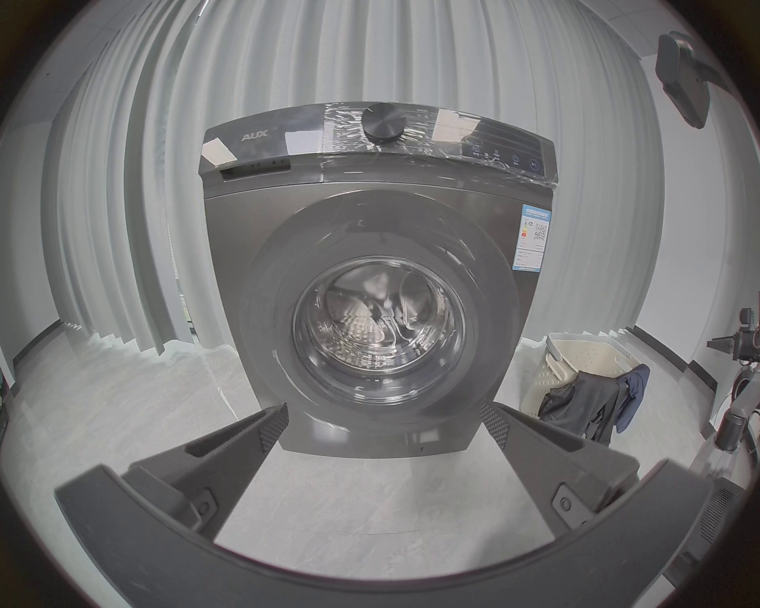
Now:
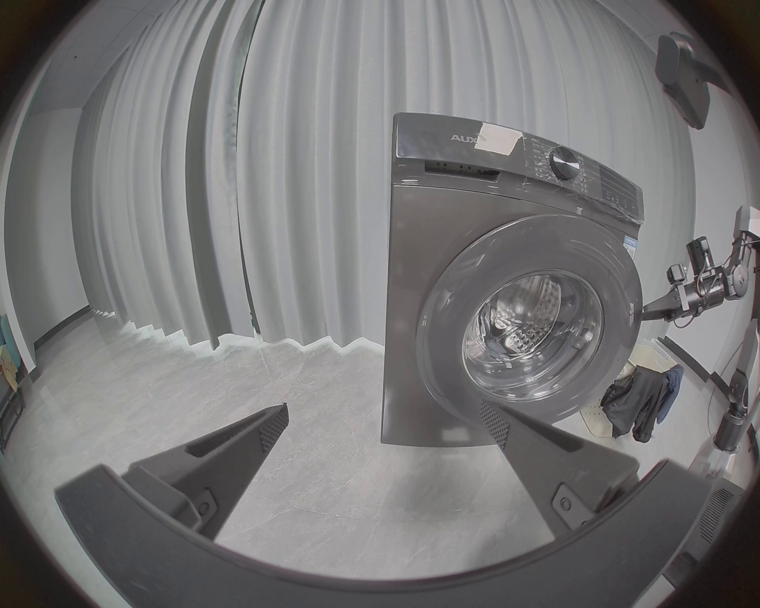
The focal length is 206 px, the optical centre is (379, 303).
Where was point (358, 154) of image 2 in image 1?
hidden
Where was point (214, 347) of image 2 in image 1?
[159, 354]
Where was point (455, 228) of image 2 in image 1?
[258, 231]
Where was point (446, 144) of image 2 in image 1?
[238, 147]
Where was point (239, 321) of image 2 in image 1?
[180, 328]
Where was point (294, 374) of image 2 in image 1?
[223, 379]
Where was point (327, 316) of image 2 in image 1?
hidden
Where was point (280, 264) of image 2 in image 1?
[207, 273]
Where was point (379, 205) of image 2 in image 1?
hidden
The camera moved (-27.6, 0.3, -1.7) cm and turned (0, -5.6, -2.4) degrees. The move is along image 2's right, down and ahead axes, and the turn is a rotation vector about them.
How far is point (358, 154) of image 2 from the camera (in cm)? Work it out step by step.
In image 1: hidden, so can't triangulate
Estimated depth ≈ 74.0 cm
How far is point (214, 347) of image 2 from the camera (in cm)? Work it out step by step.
In image 1: (159, 354)
Lens distortion: too large to triangulate
Estimated depth ≈ 91.0 cm
